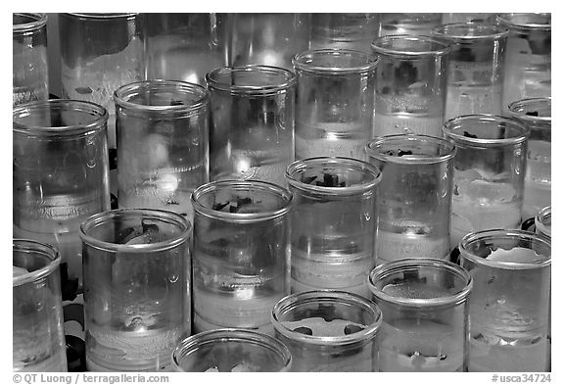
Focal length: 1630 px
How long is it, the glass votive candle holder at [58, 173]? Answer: roughly 0.115m
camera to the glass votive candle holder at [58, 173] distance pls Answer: roughly 1.097m
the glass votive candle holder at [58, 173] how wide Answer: roughly 0.063m
